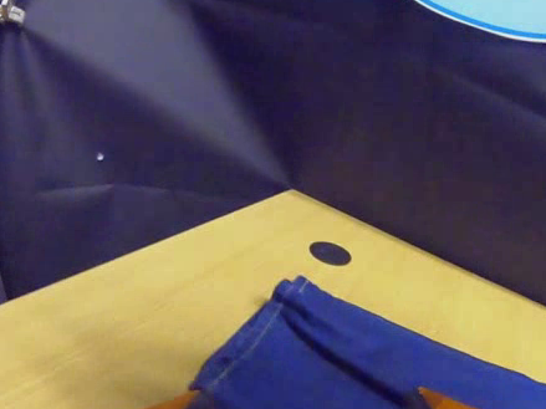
Operator: Which is closer: the point at (88, 39), the point at (386, 307)?
a) the point at (386, 307)
b) the point at (88, 39)
Robot: a
Operator: Which is nearer in depth, the point at (183, 18) or the point at (406, 318)?
a) the point at (406, 318)
b) the point at (183, 18)
Robot: a
Operator: Let me check the distance from the point at (469, 67) to the point at (183, 18).
a) 0.98 meters
b) 0.61 meters
c) 0.38 meters
Robot: c
